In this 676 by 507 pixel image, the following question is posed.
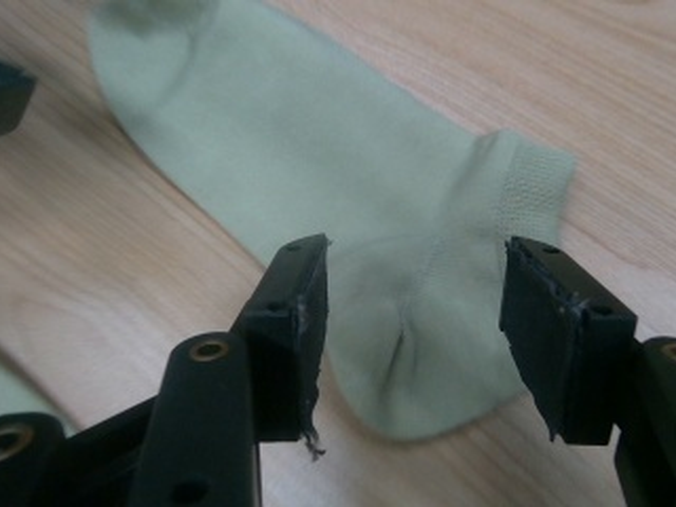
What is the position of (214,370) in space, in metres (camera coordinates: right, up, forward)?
(-0.017, -0.016, 0.065)

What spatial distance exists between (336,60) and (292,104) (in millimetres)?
24

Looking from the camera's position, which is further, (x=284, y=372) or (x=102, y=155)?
(x=102, y=155)

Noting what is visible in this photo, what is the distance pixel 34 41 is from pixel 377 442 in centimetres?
19.4

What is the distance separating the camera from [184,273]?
5.87 inches

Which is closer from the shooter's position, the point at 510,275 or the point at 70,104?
the point at 510,275

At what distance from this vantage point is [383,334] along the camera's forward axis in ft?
0.448

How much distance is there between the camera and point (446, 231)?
0.454 feet

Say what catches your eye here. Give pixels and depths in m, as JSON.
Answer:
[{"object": "ribbed cuff", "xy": [535, 184], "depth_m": 0.136}]

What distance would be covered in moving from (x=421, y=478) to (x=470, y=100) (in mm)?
122

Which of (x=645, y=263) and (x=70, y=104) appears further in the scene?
(x=70, y=104)

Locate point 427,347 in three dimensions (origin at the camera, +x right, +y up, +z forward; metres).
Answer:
(0.027, -0.028, 0.134)

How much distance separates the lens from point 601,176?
0.144 metres

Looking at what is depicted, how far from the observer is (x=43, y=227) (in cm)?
16.0

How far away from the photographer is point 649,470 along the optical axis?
59 millimetres

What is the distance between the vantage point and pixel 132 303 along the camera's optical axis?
0.485 ft

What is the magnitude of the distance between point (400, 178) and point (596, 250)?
6.5cm

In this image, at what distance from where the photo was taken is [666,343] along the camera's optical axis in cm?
6.6
